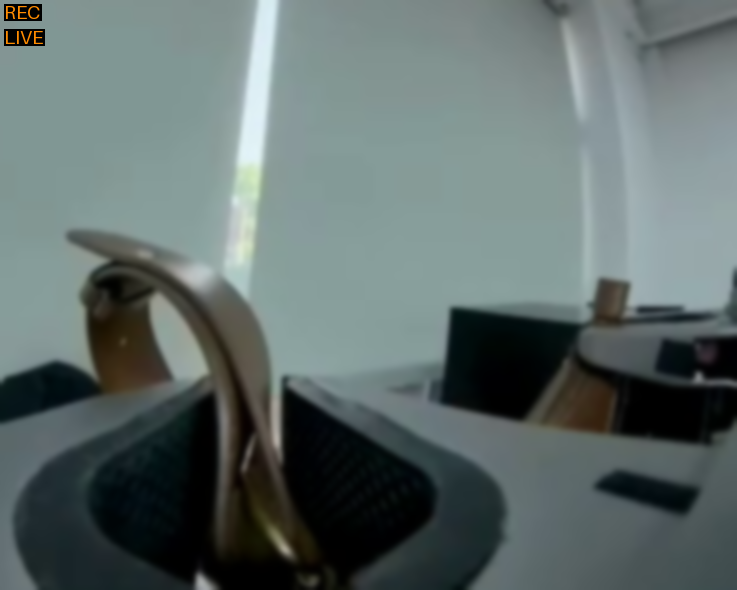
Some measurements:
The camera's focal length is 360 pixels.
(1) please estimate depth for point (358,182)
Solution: Approximately 89.3 centimeters.
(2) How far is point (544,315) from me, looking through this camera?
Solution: Approximately 69.0 centimeters.
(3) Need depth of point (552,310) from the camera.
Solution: Approximately 76.3 centimeters.
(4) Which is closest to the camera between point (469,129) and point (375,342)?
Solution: Point (375,342).
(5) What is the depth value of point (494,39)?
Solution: Approximately 125.4 centimeters.
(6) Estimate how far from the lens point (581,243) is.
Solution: Approximately 180.1 centimeters.
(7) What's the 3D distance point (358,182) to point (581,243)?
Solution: Approximately 140.7 centimeters.
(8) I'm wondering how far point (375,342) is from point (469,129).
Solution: Approximately 75.3 centimeters.
